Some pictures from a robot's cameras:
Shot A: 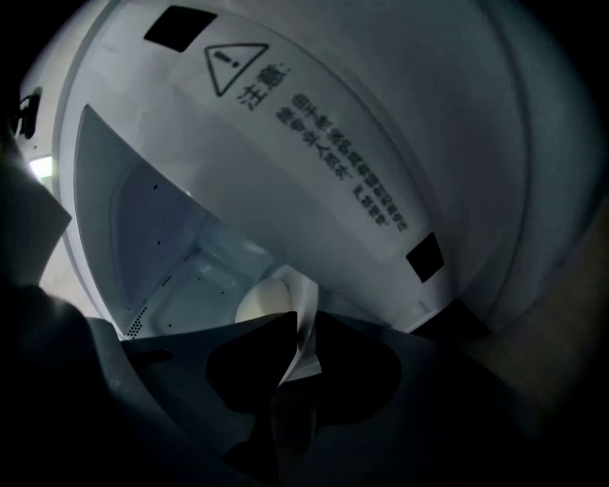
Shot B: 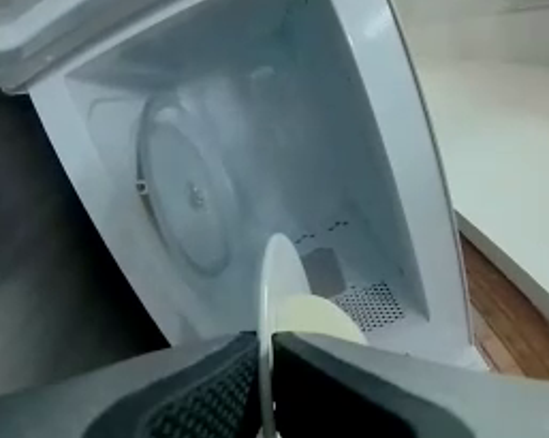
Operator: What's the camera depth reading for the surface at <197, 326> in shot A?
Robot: approx. 8.1 inches
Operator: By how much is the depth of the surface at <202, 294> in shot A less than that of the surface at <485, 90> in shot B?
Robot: 70.3 inches
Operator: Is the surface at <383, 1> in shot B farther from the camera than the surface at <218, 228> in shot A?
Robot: no
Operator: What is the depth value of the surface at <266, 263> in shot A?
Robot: approx. 12.5 inches
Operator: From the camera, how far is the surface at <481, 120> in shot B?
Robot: approx. 66.4 inches
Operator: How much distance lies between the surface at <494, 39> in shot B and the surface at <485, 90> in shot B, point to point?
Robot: approx. 39.3 inches
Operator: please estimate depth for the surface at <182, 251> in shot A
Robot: approx. 10.1 inches
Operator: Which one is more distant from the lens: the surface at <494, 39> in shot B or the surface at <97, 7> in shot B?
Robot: the surface at <494, 39> in shot B
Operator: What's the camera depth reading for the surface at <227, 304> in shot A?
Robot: approx. 11.3 inches
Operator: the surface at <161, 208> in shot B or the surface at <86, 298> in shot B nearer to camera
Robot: the surface at <86, 298> in shot B
